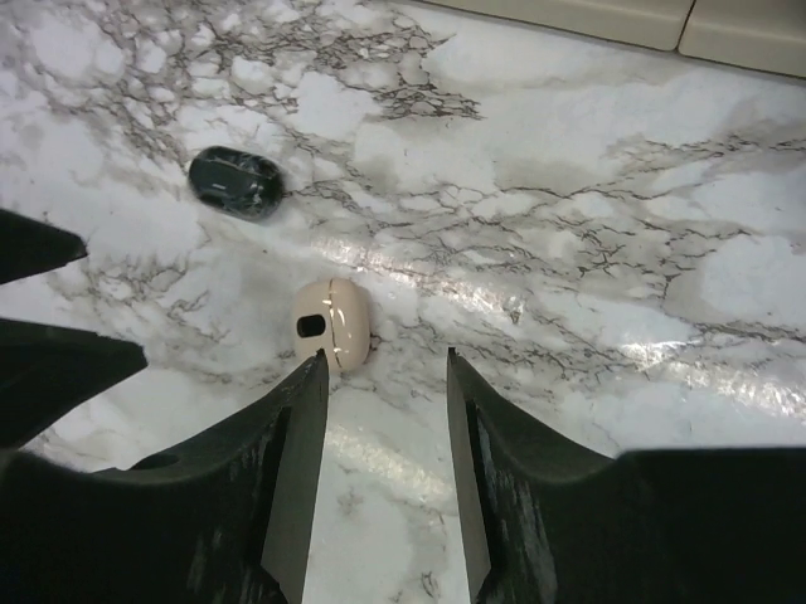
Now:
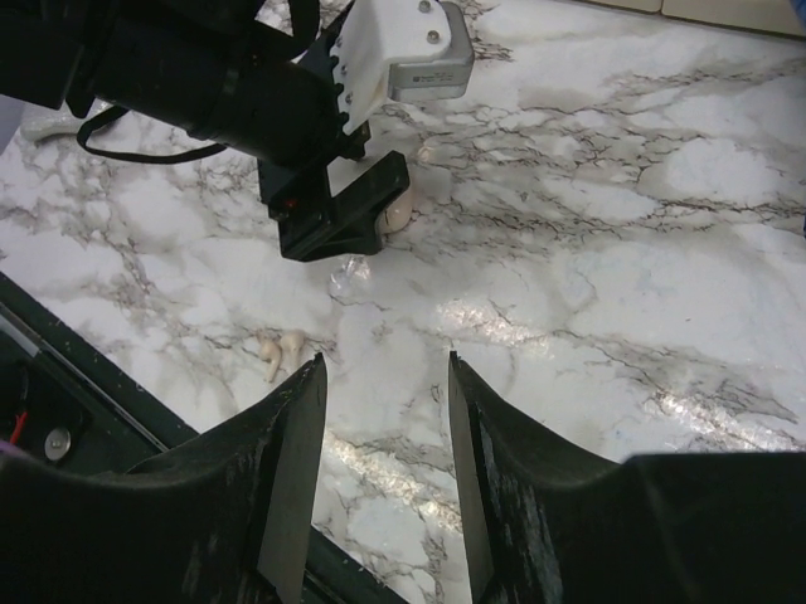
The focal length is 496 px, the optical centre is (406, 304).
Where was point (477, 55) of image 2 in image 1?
[433, 111]
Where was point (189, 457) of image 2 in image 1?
on the gripper
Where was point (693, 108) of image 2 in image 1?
[730, 191]
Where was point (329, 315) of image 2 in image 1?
hidden
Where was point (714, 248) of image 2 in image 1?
[773, 393]
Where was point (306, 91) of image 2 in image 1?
moved
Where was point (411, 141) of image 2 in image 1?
[357, 235]
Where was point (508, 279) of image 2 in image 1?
hidden
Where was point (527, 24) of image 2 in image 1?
[495, 64]
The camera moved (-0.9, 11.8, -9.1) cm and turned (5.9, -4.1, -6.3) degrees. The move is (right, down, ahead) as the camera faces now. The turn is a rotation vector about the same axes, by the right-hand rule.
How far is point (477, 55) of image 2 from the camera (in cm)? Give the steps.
In image 1: (433, 111)
Lens distortion: small
With the camera's turn undone = (433, 111) rotated by (-5.9, 4.1, 6.3) degrees = (485, 172)
Shift in y = 172 − 55 = 117 px
Pixels from centre = 172 − 304 = -132 px
Depth = (focal length × move down − pixels from centre × move ahead) / shift = (496 × 11.8 − (-132) × (-9.1)) / 117 = (5852.8 − 1201.2) / 117 = 4651.6 / 117 = 39.8 cm
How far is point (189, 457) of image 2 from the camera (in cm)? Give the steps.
In image 1: it moves with the camera, so can't triangulate
Estimated depth ≈ 7.8 cm
